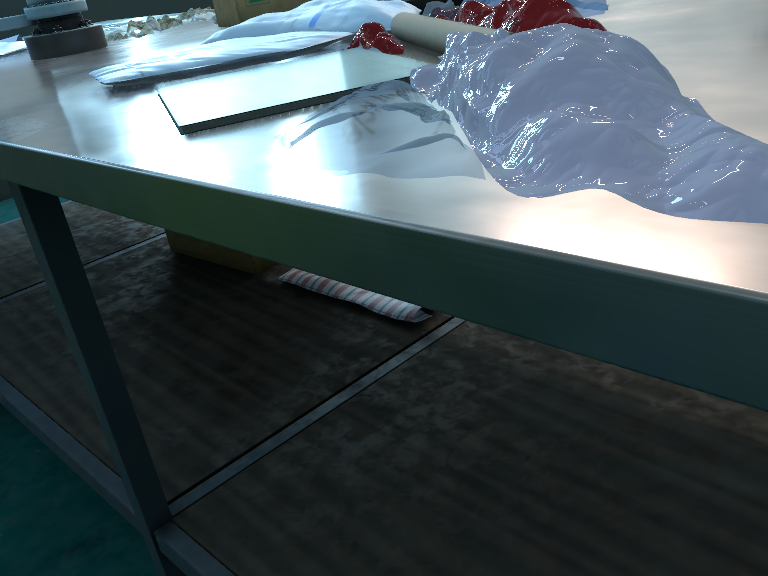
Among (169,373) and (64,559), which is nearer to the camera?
(64,559)

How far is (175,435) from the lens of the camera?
1.31 metres

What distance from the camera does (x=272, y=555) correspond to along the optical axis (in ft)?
3.31

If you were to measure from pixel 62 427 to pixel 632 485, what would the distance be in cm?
103.5

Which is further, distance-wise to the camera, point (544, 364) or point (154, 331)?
point (154, 331)

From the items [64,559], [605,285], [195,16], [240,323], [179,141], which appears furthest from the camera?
[195,16]

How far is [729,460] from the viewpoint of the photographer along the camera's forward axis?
1042 millimetres

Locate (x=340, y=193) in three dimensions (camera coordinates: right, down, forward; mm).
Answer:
(-21, -46, 356)

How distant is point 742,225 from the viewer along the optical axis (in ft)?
0.83

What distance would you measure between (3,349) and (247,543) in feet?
3.41

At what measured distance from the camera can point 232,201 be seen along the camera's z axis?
398 mm

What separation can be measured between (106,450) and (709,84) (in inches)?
46.41

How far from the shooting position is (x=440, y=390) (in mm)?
1314

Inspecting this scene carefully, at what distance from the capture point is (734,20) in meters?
0.64

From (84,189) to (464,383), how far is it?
0.89 m

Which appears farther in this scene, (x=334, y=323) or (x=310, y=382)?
(x=334, y=323)

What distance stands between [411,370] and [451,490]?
13.76 inches

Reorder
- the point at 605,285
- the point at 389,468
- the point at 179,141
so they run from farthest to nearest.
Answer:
the point at 389,468 → the point at 179,141 → the point at 605,285

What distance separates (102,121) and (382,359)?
2.852 ft

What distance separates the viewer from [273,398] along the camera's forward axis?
4.507 feet

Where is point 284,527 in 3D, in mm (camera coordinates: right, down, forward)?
(-144, 347, 1056)

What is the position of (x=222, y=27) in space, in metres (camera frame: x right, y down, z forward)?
(-0.344, -0.555, 1.554)

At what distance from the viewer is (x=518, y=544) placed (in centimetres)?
96.1
